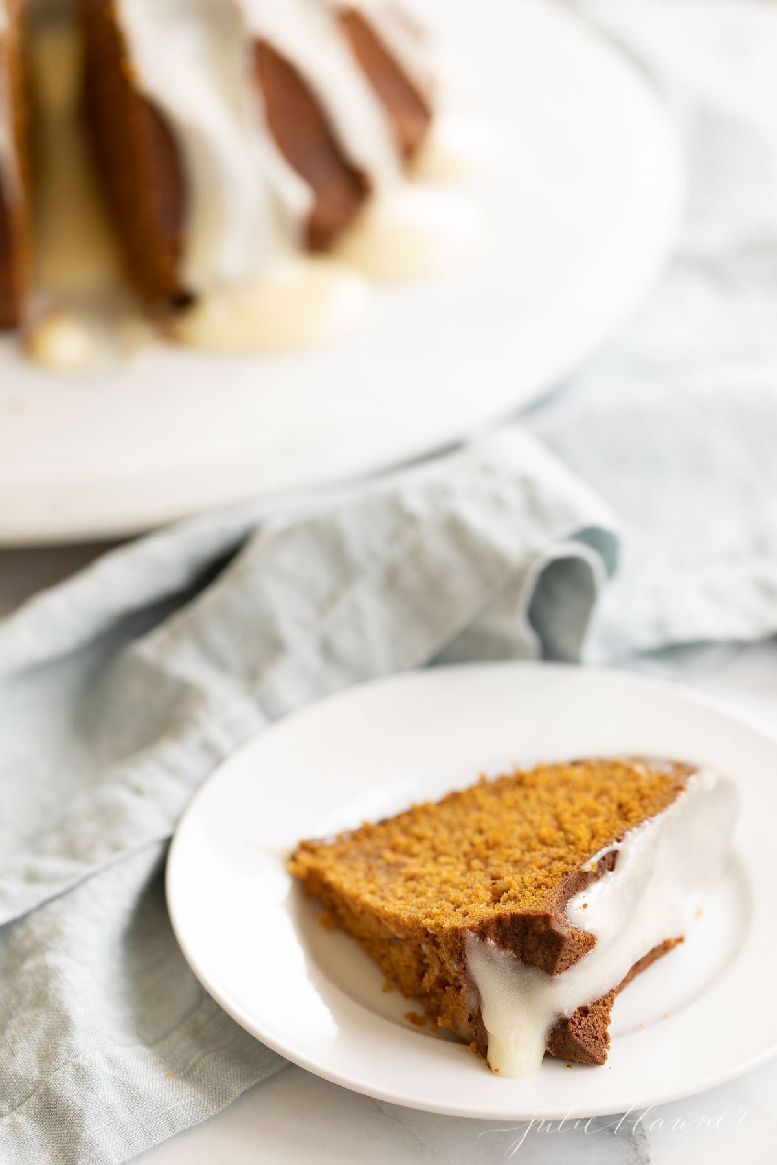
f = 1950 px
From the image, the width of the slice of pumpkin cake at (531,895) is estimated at 7 centimeters.
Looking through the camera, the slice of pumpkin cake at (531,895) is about 47 centimeters away.
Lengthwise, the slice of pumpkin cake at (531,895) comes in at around 10 centimeters.
